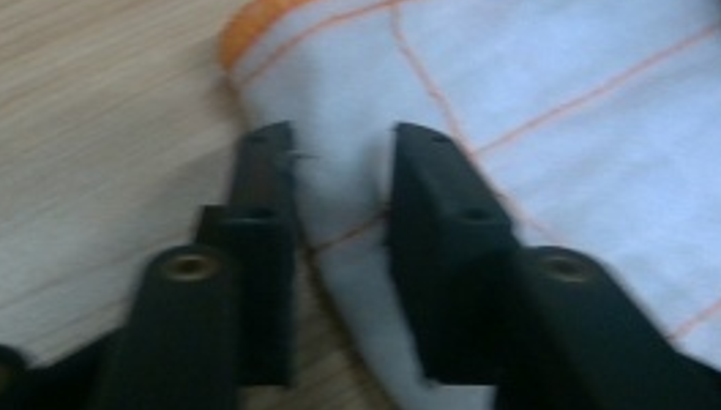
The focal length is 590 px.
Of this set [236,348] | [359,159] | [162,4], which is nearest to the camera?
[236,348]

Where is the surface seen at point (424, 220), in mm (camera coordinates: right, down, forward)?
(8, 2, 80)

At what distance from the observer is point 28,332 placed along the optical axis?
0.311 ft

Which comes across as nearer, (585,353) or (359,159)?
(585,353)

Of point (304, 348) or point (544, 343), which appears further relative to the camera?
point (304, 348)

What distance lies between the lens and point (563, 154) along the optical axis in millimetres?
111

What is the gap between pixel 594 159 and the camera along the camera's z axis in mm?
111

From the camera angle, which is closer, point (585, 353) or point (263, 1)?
point (585, 353)

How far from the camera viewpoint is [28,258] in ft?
0.324

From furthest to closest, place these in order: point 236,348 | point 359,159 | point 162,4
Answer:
point 162,4
point 359,159
point 236,348

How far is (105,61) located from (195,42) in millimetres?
19

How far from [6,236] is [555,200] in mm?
96

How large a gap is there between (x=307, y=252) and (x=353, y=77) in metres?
0.031

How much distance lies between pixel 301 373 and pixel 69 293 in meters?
0.042

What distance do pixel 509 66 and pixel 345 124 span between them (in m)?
0.038

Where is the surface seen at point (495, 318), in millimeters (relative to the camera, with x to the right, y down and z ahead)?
(16, 13, 75)

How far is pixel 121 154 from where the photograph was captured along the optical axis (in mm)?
109

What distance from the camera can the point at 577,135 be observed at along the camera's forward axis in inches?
4.46

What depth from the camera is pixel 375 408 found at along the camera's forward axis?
0.103m

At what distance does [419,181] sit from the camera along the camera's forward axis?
0.273 ft

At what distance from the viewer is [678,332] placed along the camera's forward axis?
0.331 ft

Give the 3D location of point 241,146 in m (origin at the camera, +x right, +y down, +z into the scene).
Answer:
(-0.019, -0.009, 0.091)
